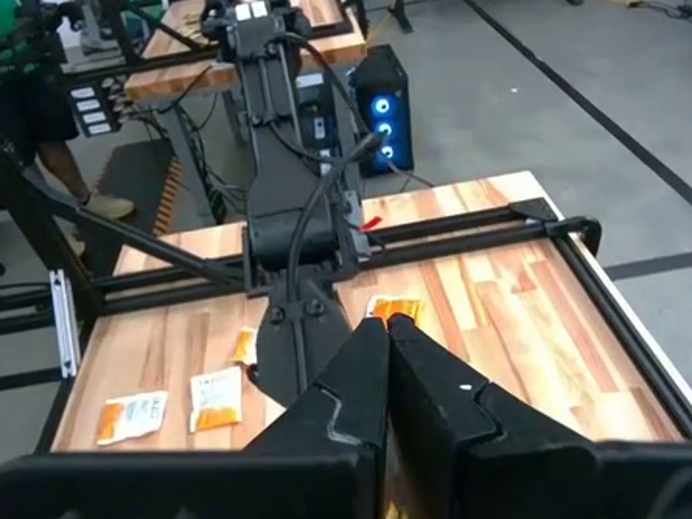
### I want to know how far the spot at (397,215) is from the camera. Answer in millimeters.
875 mm

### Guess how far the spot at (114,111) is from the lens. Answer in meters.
1.708 m

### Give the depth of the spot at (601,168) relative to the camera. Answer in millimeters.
2323 mm

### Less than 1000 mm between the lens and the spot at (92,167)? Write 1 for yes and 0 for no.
0

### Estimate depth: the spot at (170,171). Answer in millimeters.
2710 mm

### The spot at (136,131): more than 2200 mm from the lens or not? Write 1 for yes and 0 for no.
1

